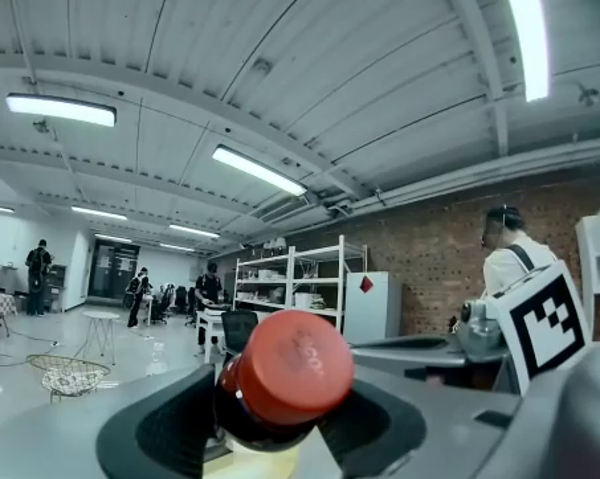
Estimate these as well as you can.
Operator: Is pixel 292,158 located more distant from the camera compared to pixel 223,196? Reply YES or NO.
Robot: NO
Operator: Answer this for the image: pixel 257,130 closer to the camera than pixel 252,228? Reply YES or NO.
Robot: YES
Operator: Estimate the camera's range to pixel 200,86. Answer in m. Tell me briefly.
Robot: Approximately 1.49 metres.
Operator: From where this photo was taken, how far away is pixel 367,326? Answer in m. Answer in a sentence.
Robot: That's 2.16 metres.
Operator: how far away is pixel 342,107 from the camera in this shot
Answer in m. Tell me briefly.
Robot: Somewhere near 1.85 metres.
Operator: What is the true 3D distance from pixel 342,107 to pixel 257,130? Answer in m. Answer in a sentence.
Robot: The distance is about 0.86 metres.
